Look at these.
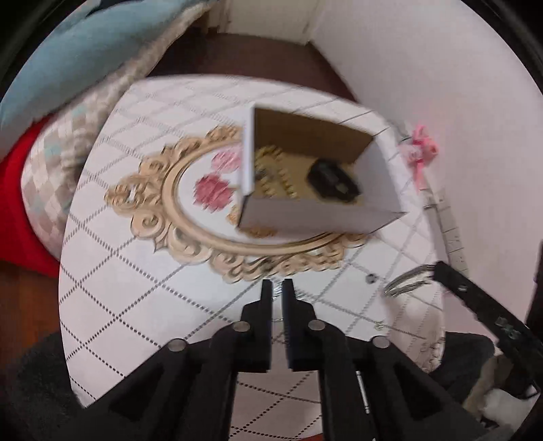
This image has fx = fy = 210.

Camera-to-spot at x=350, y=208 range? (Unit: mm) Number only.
182
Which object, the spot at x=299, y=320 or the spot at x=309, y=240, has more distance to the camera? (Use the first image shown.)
spot at x=309, y=240
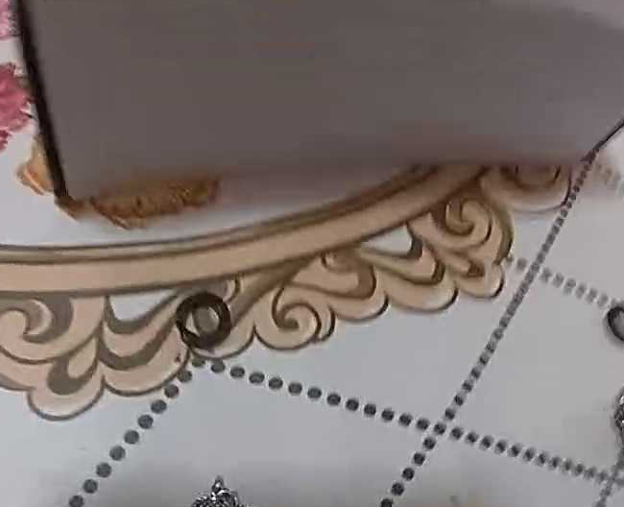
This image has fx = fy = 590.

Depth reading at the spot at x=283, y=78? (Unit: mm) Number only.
128
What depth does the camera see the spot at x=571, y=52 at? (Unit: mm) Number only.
138
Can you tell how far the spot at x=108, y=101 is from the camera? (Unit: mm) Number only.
118
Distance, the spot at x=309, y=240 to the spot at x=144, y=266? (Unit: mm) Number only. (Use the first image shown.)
182
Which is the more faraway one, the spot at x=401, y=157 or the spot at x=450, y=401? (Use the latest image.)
spot at x=401, y=157
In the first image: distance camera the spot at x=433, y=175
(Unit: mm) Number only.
688
